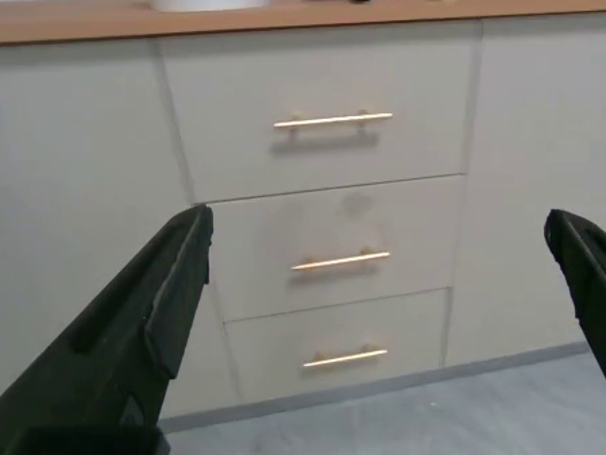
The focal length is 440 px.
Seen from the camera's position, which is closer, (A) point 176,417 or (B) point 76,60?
(B) point 76,60

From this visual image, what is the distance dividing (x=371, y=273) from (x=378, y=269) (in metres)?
0.013

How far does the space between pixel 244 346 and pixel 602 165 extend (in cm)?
68.3

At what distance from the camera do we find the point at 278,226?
660 millimetres

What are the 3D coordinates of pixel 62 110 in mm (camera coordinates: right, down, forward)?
(-273, -135, 538)

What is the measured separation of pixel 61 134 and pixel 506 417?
886 millimetres

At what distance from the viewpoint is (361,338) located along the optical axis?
81.3cm

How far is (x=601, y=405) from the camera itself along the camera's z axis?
2.720 ft

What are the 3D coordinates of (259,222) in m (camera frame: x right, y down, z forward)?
(-0.061, -0.008, 0.652)

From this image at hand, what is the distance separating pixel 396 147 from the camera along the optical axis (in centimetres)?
62.1

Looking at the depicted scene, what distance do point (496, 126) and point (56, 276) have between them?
66.3 cm

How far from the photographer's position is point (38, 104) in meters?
0.532

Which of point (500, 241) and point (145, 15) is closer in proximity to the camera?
point (145, 15)

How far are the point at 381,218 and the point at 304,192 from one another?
0.131 m

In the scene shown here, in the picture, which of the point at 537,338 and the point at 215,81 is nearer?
the point at 215,81

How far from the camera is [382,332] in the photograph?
81.3cm

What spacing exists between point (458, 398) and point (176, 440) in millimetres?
561

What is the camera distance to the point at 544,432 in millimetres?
804

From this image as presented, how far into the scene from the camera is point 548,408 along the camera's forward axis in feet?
2.745

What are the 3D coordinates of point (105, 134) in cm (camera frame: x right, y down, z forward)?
(-23.5, -11.2, 55.9)

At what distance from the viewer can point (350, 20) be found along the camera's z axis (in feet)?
1.670
